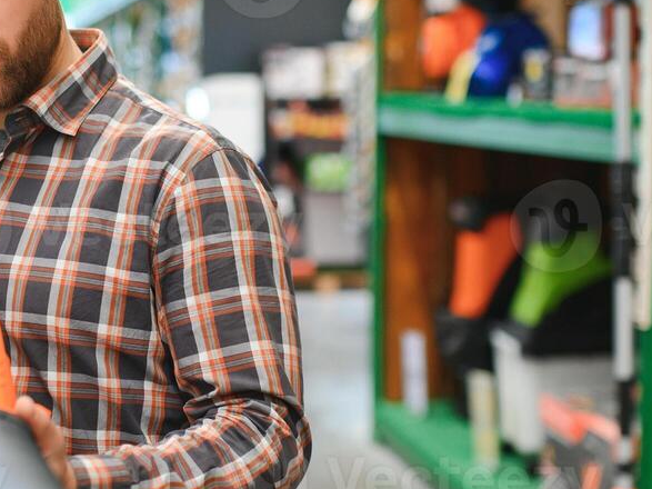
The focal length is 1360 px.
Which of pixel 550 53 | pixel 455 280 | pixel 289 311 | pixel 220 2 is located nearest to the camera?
pixel 289 311

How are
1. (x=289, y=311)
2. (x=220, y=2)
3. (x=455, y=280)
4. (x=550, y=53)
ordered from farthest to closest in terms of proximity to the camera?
1. (x=220, y=2)
2. (x=455, y=280)
3. (x=550, y=53)
4. (x=289, y=311)

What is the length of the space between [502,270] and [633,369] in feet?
4.86

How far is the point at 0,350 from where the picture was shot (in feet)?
3.55

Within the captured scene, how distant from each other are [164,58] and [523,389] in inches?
257

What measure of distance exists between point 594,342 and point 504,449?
22.9 inches

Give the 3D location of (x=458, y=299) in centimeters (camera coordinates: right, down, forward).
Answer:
(48, 20, 489)

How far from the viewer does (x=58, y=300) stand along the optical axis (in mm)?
1210

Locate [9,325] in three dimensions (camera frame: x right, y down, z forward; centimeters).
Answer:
(-28, 7, 122)

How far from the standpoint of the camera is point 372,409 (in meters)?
5.45

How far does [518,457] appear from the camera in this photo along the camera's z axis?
14.9 ft

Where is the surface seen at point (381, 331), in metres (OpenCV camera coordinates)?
(0.22, 0.34, 5.30)

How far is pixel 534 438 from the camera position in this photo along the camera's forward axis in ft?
14.3

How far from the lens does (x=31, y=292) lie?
1.22 meters

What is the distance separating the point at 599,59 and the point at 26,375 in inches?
104

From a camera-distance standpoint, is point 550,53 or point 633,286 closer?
point 633,286

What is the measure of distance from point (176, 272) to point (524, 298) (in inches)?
129

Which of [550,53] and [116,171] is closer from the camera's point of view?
[116,171]

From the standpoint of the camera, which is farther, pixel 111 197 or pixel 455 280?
pixel 455 280

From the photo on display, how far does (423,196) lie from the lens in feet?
17.2

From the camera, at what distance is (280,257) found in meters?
1.22

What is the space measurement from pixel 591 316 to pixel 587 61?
960 mm

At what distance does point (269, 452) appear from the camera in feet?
3.68
